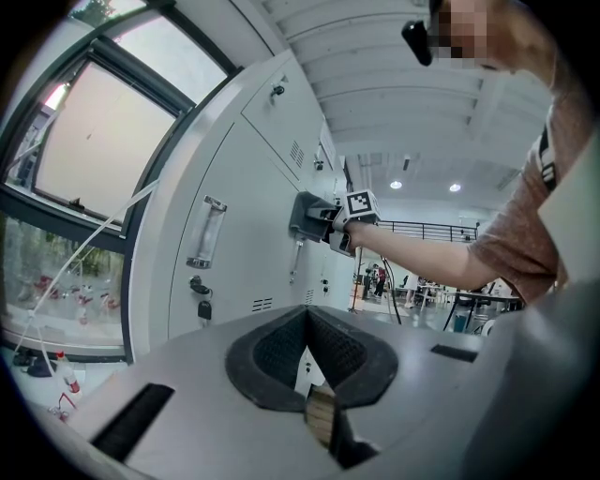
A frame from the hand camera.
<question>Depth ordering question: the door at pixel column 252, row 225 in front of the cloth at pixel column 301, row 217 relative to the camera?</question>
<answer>Yes</answer>
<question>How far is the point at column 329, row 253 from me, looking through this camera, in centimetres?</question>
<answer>About 75.4 cm</answer>
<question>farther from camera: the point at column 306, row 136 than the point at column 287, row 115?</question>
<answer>Yes</answer>
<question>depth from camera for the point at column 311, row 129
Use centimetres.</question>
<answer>About 46.0 cm</answer>
